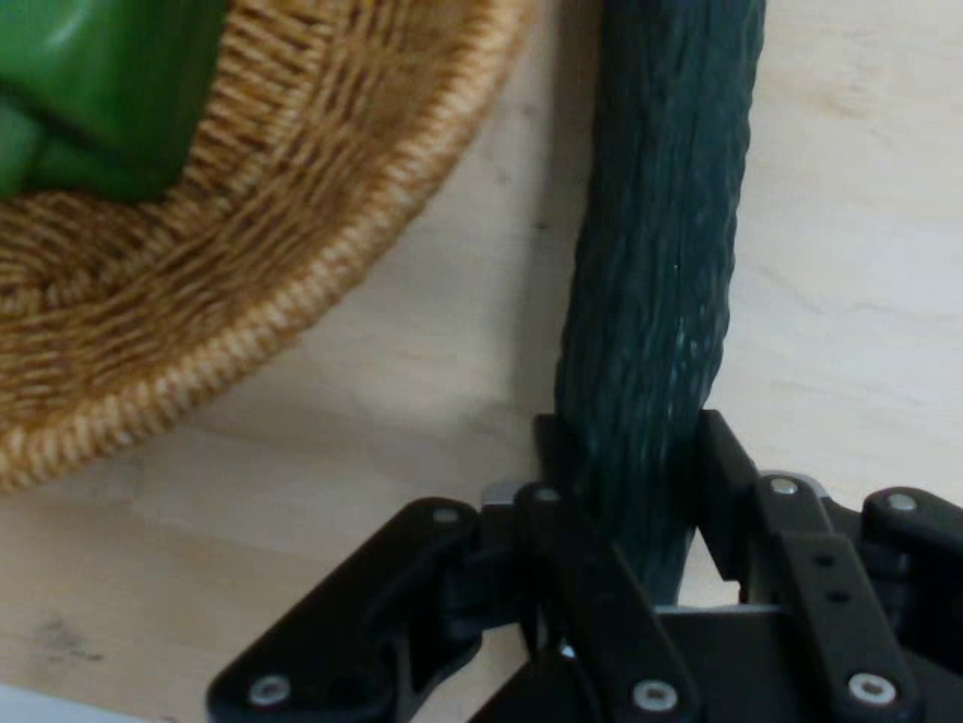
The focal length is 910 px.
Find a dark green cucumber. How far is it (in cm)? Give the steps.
Location: (662, 226)
Endpoints: (572, 284), (728, 304)
Size in the image = sqrt((728 - 572)^2 + (304 - 284)^2) = 157 px
Real size: about 3.2 cm
Depth = focal length * real size / size in the image = 910 * 3.2 / 157 = 18.5 cm
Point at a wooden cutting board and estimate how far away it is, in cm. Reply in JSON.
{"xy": [858, 302], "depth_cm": 22.8}
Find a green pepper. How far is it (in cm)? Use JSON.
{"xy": [91, 91], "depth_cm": 16.6}
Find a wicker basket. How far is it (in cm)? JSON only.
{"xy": [301, 226], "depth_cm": 20.6}
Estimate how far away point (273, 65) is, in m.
0.22
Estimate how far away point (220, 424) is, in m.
0.21
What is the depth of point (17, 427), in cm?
14.8
